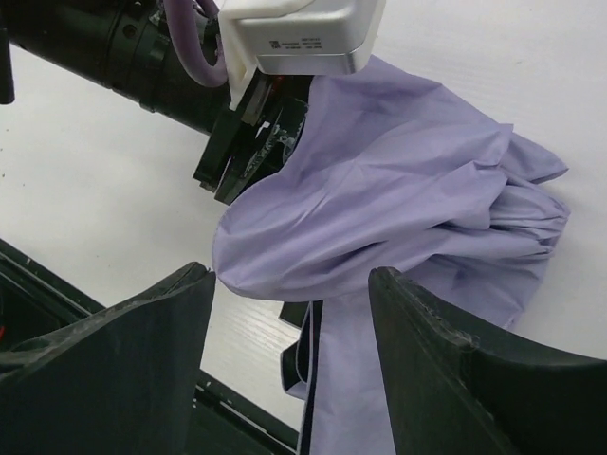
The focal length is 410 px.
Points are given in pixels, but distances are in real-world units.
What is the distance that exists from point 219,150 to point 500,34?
22.8 cm

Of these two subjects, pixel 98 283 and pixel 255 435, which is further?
pixel 98 283

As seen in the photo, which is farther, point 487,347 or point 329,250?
point 329,250

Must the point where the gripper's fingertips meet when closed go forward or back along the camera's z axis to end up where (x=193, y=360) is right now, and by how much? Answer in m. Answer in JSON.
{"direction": "back", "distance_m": 0.023}

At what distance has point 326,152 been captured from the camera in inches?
8.01

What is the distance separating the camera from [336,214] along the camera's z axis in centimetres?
18.3

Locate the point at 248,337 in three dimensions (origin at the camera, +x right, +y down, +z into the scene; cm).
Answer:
(-4.2, 8.6, 31.9)

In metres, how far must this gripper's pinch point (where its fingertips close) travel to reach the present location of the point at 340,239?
0.038

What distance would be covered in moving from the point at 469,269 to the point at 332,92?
0.120 metres

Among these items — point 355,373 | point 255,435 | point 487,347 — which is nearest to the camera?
point 487,347

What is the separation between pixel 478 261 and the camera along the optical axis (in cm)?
21.9

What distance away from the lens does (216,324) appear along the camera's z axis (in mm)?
330

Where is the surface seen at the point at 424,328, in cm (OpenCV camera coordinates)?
(2.7, 2.3, 9.2)

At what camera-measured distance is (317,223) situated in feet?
0.597

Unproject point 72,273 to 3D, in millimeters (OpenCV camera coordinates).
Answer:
(-224, 45, 391)

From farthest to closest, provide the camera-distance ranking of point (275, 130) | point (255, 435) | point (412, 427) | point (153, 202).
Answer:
point (153, 202) > point (255, 435) > point (275, 130) > point (412, 427)

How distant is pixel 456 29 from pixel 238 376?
31.1 centimetres

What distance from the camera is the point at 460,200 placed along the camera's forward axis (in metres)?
0.179

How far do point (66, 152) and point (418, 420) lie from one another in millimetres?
444

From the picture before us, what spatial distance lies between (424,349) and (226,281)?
0.361 feet

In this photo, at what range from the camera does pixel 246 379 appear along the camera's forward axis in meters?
0.314

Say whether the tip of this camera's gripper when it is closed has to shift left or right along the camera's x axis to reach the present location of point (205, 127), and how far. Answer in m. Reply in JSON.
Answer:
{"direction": "left", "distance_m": 0.045}

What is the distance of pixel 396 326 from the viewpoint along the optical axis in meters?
0.115

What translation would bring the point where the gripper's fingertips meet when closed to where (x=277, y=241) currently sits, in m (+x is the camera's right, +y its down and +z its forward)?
(-0.006, -0.012, 0.032)

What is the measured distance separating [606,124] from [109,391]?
1.019ft

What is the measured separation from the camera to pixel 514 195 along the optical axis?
19.1 cm

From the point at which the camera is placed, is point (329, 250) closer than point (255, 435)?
Yes
